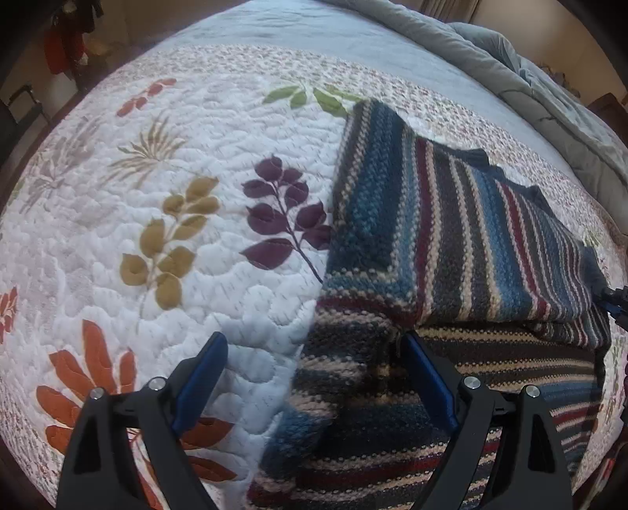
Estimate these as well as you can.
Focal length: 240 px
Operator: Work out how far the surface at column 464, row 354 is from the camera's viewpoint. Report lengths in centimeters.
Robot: Roughly 12.9 centimeters.
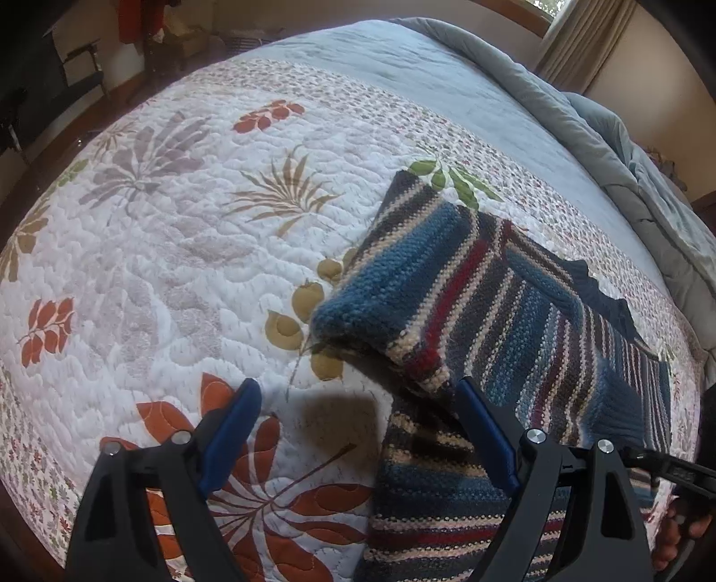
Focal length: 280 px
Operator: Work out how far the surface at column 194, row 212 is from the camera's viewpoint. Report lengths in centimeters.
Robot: Roughly 18.4 centimeters.
